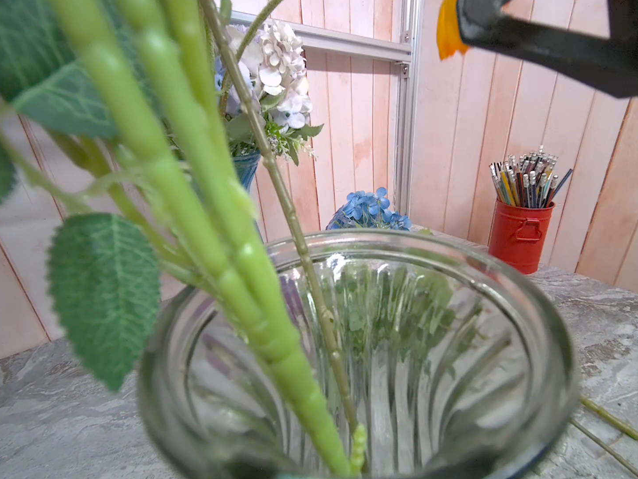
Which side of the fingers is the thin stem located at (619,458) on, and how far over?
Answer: 8.4 in to the right.
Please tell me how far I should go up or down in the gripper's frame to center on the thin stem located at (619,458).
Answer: 6.1 in down.
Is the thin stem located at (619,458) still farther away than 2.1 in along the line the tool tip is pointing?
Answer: Yes.
